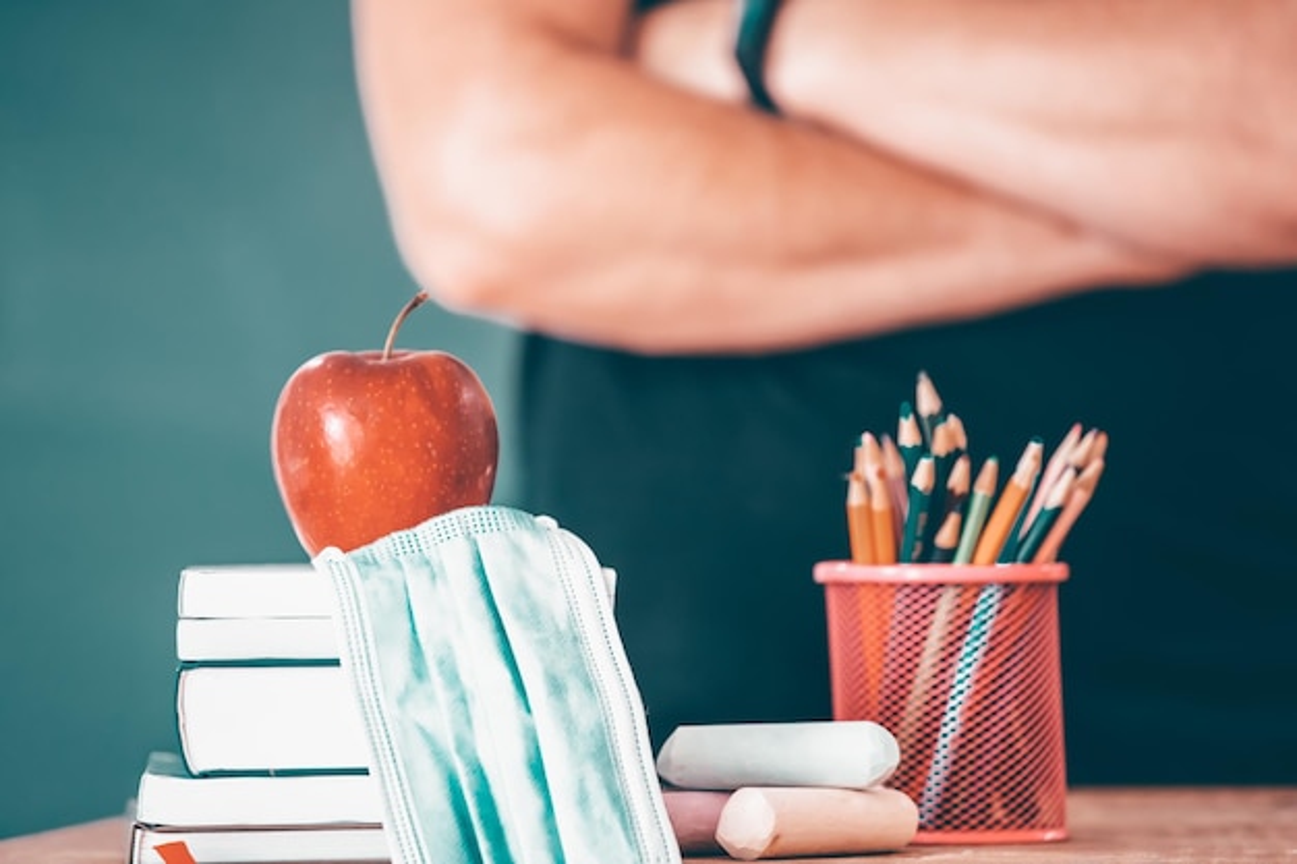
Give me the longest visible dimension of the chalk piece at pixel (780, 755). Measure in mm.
81 mm
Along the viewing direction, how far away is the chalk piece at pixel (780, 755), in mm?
845 mm
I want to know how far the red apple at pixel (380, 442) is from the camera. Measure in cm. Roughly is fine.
88 cm
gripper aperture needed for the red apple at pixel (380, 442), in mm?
79 mm
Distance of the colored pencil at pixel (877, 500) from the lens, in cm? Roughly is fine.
90 cm
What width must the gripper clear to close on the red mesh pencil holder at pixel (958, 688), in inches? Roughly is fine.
3 in
